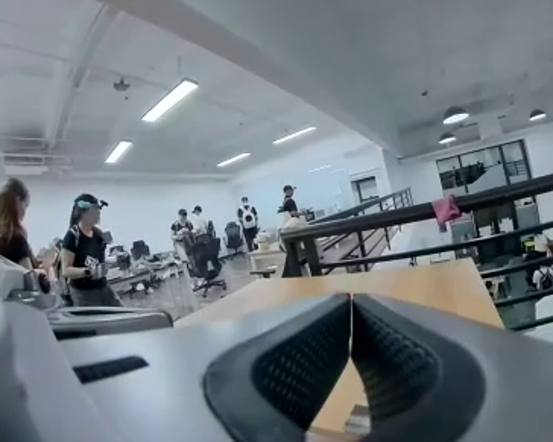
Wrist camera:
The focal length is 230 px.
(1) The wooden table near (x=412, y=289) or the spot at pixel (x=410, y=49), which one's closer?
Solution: The wooden table near (x=412, y=289) is nearer the lens.
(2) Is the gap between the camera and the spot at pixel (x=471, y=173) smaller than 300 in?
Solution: Yes.
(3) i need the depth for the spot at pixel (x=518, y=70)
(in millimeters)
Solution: Depth: 2257 mm.
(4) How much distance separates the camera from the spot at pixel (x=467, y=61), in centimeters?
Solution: Maybe 243.7 cm.
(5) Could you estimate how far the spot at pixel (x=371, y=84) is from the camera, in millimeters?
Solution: About 3343 mm from the camera.
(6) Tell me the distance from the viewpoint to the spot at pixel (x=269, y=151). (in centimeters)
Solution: Roughly 598.3 cm.
